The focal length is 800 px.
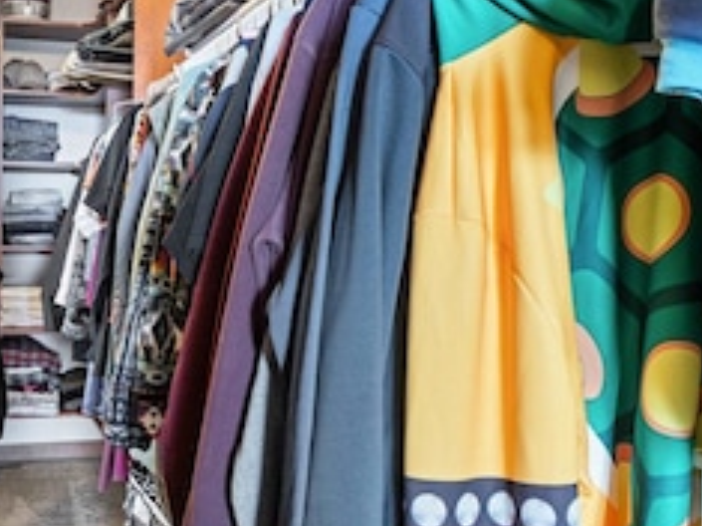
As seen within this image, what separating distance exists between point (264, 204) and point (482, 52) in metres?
0.27

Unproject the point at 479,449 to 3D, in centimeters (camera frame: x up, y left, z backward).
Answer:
(-18, -11, -80)

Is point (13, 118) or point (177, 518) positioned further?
point (13, 118)

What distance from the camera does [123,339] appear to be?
1.64 meters

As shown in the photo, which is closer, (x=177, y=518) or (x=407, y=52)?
(x=407, y=52)

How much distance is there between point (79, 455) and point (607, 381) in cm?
328

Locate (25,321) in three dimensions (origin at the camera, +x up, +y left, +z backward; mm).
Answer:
(-260, 1454, -3355)

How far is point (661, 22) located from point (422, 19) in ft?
1.06

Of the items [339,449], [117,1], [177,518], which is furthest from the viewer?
[117,1]

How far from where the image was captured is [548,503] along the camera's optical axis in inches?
31.0

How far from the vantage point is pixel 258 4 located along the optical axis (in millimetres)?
1686

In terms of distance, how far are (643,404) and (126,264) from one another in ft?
4.19

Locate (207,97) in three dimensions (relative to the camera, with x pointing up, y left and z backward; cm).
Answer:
(34, 31, -163)

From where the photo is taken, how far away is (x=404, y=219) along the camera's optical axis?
2.67ft

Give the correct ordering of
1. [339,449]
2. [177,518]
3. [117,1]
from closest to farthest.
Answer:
[339,449]
[177,518]
[117,1]

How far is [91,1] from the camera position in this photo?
3.77 m

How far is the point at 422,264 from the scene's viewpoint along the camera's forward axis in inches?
31.5

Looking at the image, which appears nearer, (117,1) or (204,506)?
(204,506)

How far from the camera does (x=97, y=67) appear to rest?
10.3 ft

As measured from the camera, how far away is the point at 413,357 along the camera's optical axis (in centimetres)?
80

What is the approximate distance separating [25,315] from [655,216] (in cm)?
308

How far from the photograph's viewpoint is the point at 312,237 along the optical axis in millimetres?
815

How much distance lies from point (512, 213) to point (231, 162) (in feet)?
1.38
